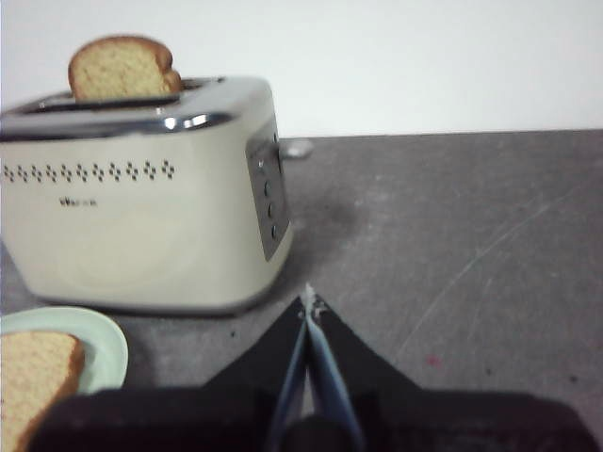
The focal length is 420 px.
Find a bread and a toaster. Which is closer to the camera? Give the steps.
Bread: pixel (114, 66), depth ≈ 37.9 cm
Toaster: pixel (145, 202), depth ≈ 31.4 cm
Compare the depths: 31.4 < 37.9
Closer to the camera: toaster
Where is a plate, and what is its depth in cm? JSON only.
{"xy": [99, 333], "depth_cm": 35.3}
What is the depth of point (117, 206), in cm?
32.0
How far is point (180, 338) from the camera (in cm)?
35.9
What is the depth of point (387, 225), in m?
0.492
